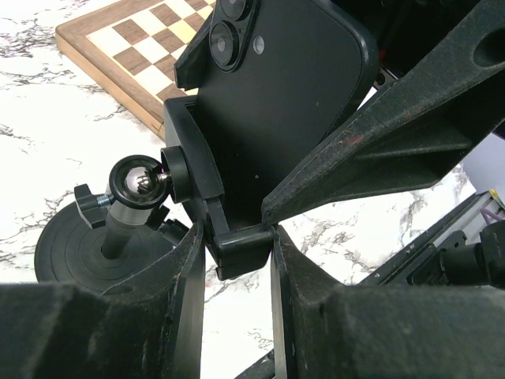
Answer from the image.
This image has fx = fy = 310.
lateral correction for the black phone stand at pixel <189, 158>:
Left.
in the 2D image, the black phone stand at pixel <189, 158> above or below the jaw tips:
Above.
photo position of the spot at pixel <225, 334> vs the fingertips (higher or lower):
Lower.
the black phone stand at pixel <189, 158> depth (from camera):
14 cm.
